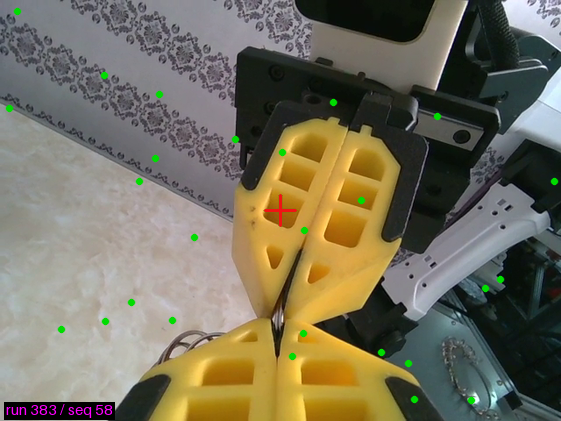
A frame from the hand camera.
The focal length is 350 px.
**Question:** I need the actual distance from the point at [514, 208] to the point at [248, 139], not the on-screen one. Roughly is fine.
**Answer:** Approx. 0.37 metres.

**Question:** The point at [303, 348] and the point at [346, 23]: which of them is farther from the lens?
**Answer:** The point at [346, 23].

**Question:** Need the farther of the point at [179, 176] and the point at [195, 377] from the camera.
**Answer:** The point at [179, 176].

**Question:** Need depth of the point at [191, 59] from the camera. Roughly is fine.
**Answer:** Approx. 0.60 metres.

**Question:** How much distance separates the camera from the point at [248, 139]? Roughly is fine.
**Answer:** Approx. 0.16 metres.

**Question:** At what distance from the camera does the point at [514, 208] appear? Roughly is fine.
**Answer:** Approx. 0.39 metres.

